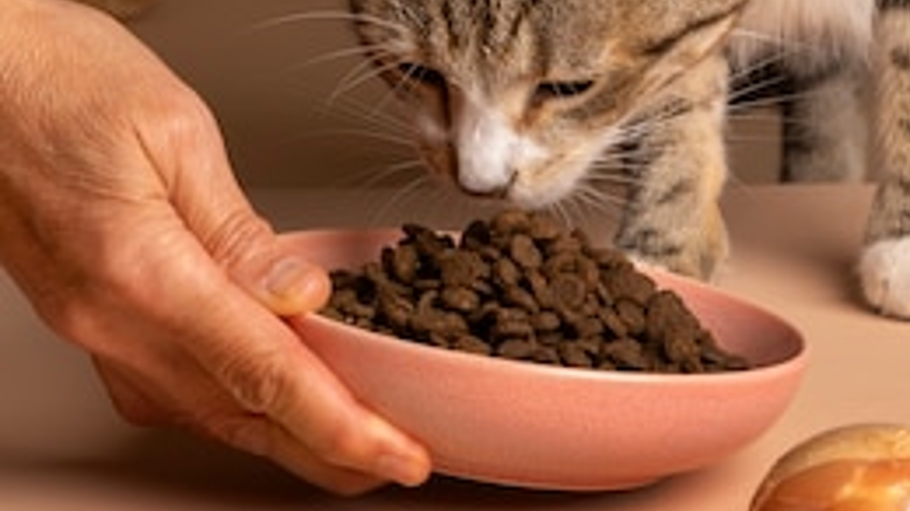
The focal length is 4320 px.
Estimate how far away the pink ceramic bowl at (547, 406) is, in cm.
117.3
